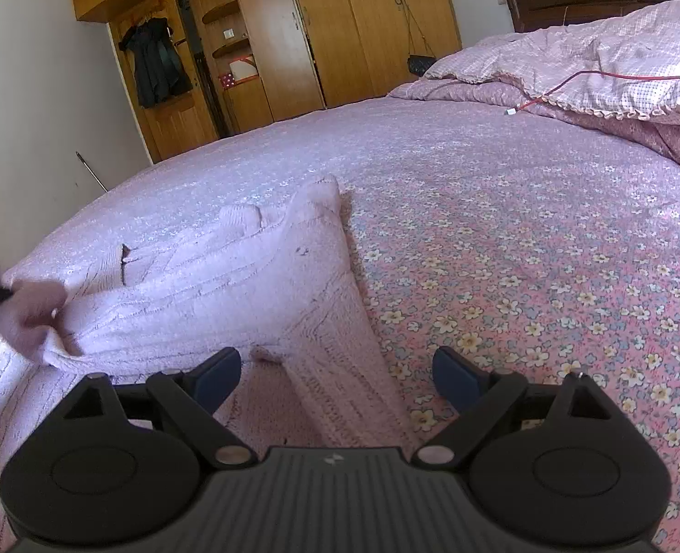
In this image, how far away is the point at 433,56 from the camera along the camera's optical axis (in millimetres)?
2411

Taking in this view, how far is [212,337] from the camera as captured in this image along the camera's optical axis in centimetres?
18.9

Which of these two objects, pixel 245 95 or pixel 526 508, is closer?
pixel 526 508

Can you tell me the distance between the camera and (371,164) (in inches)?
17.78

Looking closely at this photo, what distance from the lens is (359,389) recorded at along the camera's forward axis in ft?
0.49

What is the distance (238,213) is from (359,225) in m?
0.17

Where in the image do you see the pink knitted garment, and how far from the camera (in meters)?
[226, 288], 0.245 meters

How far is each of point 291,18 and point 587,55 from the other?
2382 millimetres

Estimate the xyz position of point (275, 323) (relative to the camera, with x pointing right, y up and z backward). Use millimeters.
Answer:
(-38, -28, -200)

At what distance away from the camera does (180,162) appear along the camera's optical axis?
3.506ft

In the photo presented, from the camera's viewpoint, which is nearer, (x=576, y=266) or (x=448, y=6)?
(x=576, y=266)

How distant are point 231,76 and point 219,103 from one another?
332 mm

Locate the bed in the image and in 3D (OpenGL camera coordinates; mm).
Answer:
(497,242), at (113, 24, -226)

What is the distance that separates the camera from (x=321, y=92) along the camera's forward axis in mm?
2453

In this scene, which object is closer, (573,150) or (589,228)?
(589,228)

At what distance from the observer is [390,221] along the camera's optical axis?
11.38 inches

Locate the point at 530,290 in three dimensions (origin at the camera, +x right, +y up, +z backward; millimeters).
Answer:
(110, -8, -176)

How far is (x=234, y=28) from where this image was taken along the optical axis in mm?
2458

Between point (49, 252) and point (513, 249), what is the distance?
932mm
